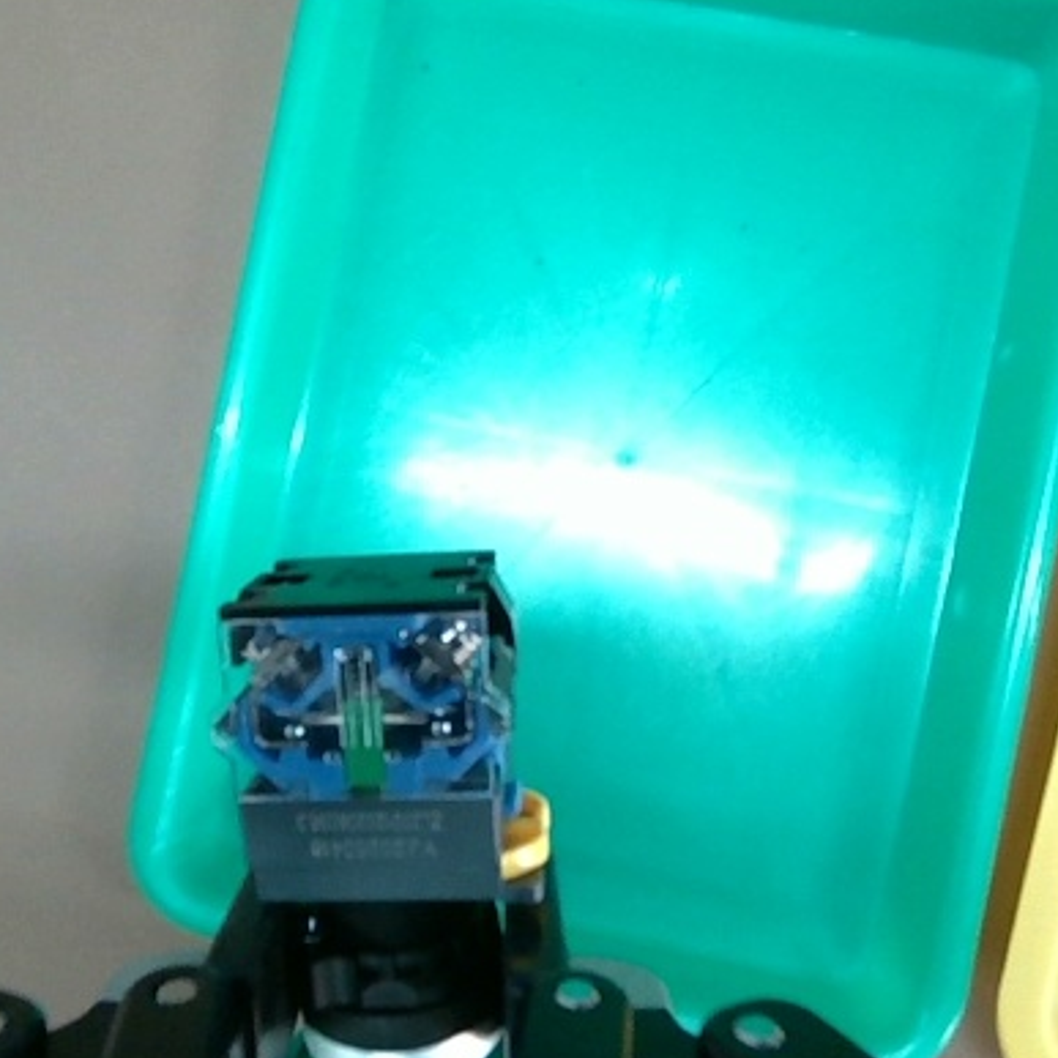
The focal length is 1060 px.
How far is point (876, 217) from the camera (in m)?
0.332
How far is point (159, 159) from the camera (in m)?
0.350
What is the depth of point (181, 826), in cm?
32.5
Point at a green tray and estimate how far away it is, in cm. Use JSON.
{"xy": [687, 225], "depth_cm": 33.6}
